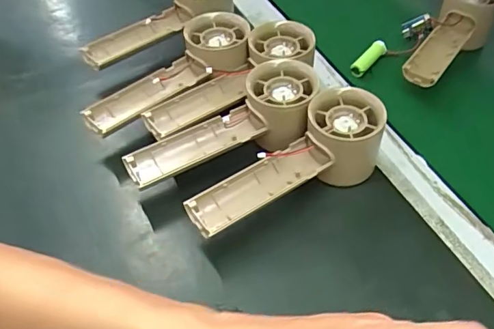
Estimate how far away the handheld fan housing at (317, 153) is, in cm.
34.7
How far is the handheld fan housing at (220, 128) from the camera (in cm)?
37.4
